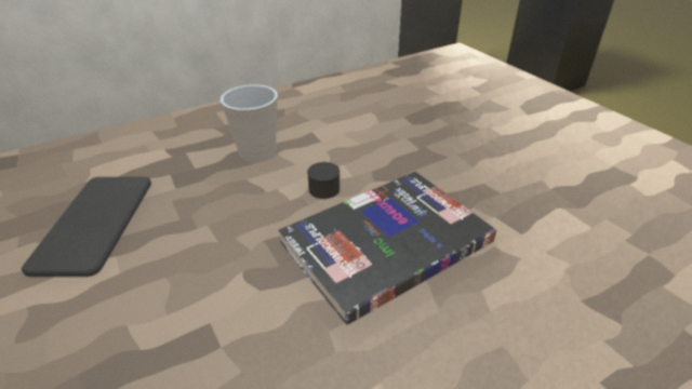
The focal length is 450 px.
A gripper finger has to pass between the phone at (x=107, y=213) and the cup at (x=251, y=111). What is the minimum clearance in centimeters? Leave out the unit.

10.9

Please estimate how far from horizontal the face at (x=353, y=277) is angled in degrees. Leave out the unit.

0

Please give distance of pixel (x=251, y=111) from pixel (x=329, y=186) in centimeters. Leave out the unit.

12.6

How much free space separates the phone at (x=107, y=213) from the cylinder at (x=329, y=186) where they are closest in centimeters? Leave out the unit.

18.7

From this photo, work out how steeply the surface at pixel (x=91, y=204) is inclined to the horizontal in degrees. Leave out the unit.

0

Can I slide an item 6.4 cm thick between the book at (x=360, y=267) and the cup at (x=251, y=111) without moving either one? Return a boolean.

True

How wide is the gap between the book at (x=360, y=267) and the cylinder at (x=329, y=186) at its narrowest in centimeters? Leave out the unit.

3.0

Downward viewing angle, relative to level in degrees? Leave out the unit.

38

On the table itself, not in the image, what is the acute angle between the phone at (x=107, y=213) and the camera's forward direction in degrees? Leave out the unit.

1

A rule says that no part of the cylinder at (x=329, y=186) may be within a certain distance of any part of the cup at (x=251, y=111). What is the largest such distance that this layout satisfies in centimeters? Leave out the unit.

7.5

